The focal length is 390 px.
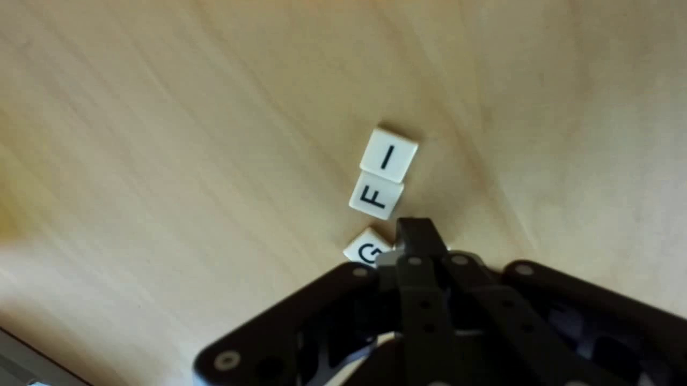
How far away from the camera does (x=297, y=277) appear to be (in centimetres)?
19.9

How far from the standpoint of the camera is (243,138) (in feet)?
0.552

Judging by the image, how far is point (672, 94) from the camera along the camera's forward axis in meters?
0.135

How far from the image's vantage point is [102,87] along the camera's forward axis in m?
0.168

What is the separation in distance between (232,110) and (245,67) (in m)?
0.019

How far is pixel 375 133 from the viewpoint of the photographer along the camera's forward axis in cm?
15.3

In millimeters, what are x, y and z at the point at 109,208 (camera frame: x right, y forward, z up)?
(-119, 199, -6)

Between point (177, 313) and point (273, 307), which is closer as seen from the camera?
point (273, 307)

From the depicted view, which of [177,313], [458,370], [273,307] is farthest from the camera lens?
[177,313]

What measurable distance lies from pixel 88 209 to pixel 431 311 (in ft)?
0.613

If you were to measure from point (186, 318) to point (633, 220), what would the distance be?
0.742 ft

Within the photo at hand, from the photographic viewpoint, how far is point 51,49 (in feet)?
0.539

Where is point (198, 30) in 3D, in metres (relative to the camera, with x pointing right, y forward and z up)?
(-0.056, 0.151, 0.063)

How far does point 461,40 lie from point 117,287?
0.720ft

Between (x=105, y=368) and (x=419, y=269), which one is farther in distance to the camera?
(x=105, y=368)

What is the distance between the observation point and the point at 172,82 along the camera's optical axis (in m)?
0.162

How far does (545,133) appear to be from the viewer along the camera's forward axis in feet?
0.484

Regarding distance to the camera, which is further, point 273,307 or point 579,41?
point 579,41

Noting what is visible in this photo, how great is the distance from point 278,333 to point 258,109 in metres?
0.098

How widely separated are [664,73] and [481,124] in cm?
6.0

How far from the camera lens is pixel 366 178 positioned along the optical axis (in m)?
0.162

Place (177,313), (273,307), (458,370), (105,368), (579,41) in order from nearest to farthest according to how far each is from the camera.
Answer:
(458,370), (273,307), (579,41), (177,313), (105,368)

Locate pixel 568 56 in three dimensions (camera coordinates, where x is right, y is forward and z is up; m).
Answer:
(0.076, 0.135, 0.048)
